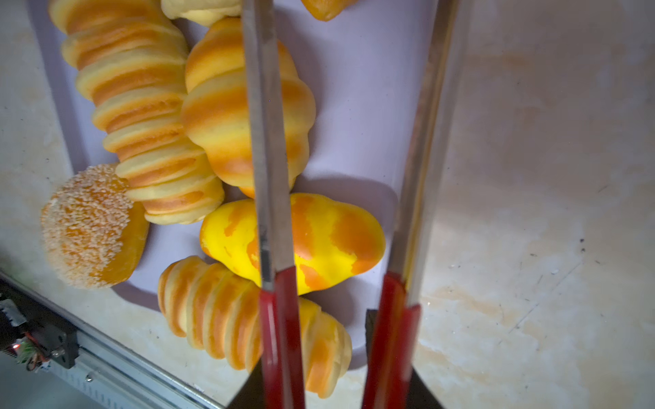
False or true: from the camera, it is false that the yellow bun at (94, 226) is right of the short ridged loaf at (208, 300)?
true

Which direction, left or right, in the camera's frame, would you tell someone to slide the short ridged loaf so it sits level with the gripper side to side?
right

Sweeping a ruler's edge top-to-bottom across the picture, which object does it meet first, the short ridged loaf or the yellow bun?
the yellow bun

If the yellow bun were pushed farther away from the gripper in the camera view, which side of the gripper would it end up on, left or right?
left

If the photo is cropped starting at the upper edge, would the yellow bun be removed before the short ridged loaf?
yes

